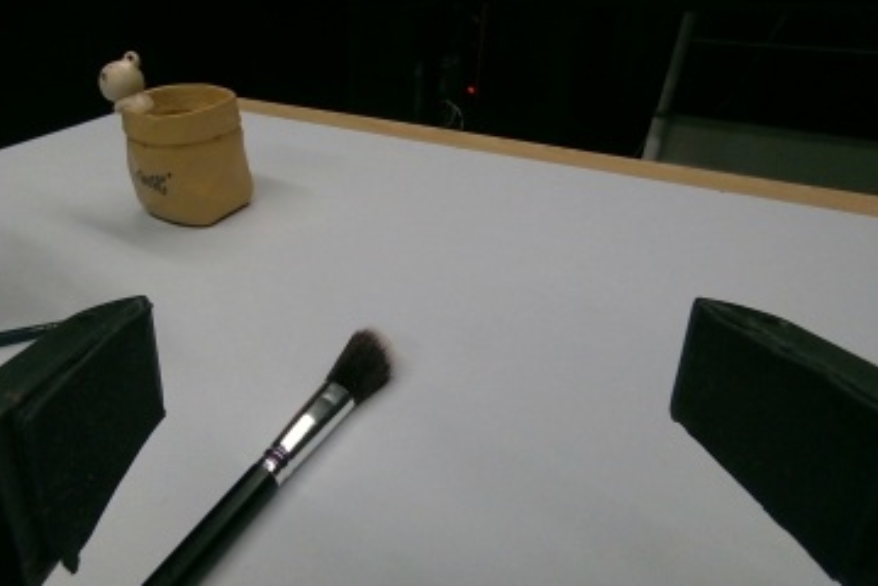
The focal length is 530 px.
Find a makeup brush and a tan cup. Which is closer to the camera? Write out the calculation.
Makeup brush: pixel (359, 374), depth ≈ 21.6 cm
Tan cup: pixel (186, 152), depth ≈ 33.1 cm
Depths: 21.6 < 33.1
Closer: makeup brush
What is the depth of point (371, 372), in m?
0.217
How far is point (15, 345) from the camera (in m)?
0.265
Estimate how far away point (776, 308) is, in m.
0.258
